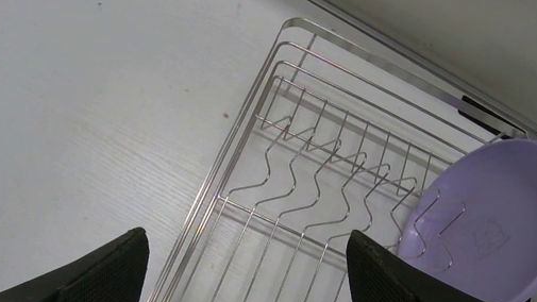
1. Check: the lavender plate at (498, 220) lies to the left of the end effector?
no
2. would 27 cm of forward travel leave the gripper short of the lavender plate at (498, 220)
no
